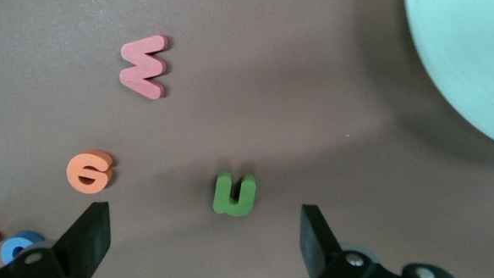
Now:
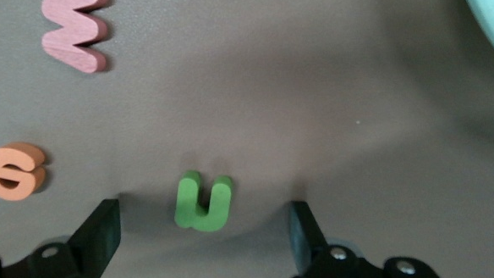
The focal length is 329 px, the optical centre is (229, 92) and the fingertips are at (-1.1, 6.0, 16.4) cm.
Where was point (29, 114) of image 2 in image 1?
[105, 129]
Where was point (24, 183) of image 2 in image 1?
[98, 180]
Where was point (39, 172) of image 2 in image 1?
[109, 172]
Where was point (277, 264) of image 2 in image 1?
[287, 240]
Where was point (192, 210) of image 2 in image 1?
[226, 199]
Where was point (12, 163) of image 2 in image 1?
[90, 165]
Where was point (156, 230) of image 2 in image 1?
[198, 213]
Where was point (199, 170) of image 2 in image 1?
[231, 170]
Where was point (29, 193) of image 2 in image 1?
[102, 188]
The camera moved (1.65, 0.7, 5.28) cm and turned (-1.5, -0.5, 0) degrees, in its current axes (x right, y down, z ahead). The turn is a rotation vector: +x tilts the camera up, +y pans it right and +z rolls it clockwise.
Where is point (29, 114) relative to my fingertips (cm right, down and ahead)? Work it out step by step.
In image 1: (105, 129)
Lens distortion: small
Without the rotation = (105, 129) rotated by (1.5, 0.5, 0) degrees = (109, 120)
Disparity in x = 109 - 29 = 80 px
Pixels from centre = 109 - 229 = -120 px
Depth = (focal length * move right - pixels from centre * move ahead) / disparity = (329 * 1.65 - (-120) * 5.28) / 80 = (542.85 - (-633.6)) / 80 = 1176.45 / 80 = 14.7 cm
Right of the camera = (x - centre x) * depth / focal length = (29 - 229) * 14.7 / 329 = -8.9 cm
Down from the camera = (y - centre y) * depth / focal length = (114 - 92) * 14.7 / 329 = 1.0 cm
From the fingertips = (right, down, depth) - fingertips = (-8.9, 1.0, 14.7) - (-1.1, 6.0, 16.4) = (-7.8, -5.0, -1.7) cm
Between the fingers? no
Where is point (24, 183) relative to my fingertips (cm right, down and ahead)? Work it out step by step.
In image 1: (98, 180)
Lens distortion: small
Without the rotation = (98, 180) rotated by (1.5, 0.5, 0) degrees = (102, 171)
Disparity in x = 102 - 24 = 78 px
Pixels from centre = 102 - 229 = -127 px
Depth = (focal length * move right - pixels from centre * move ahead) / disparity = (329 * 1.65 - (-127) * 5.28) / 78 = (542.85 - (-670.56)) / 78 = 1213.41 / 78 = 15.6 cm
Right of the camera = (x - centre x) * depth / focal length = (24 - 229) * 15.6 / 329 = -9.7 cm
Down from the camera = (y - centre y) * depth / focal length = (183 - 92) * 15.6 / 329 = 4.3 cm
From the fingertips = (right, down, depth) - fingertips = (-9.7, 4.3, 15.6) - (-1.1, 6.0, 16.4) = (-8.6, -1.7, -0.8) cm
Between the fingers? no
